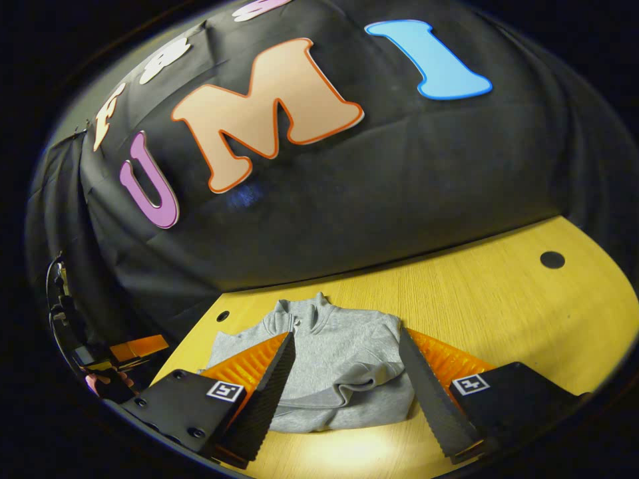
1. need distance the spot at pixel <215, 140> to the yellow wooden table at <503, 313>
0.679 meters
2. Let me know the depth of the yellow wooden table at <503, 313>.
0.212 meters
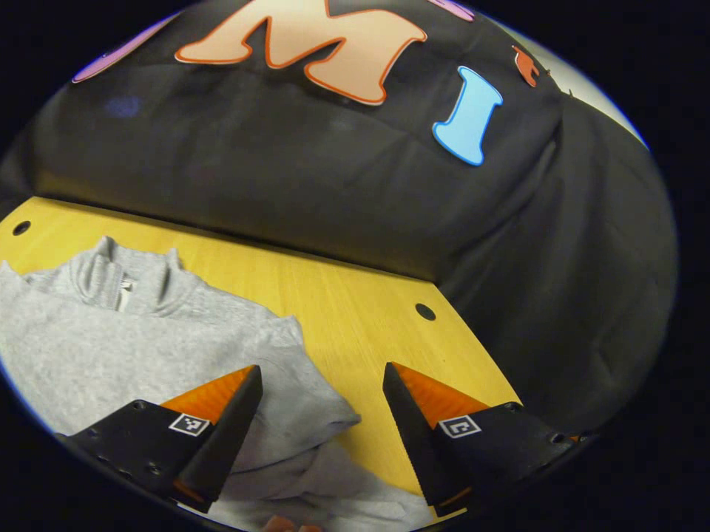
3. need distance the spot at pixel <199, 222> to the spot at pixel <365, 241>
0.266 meters
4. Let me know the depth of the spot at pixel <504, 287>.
0.460 meters
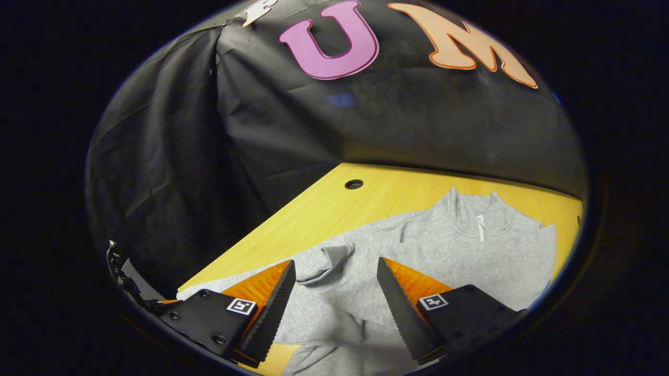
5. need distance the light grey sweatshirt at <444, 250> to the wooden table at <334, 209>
0.283 meters
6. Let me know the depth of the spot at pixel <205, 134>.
0.533 meters
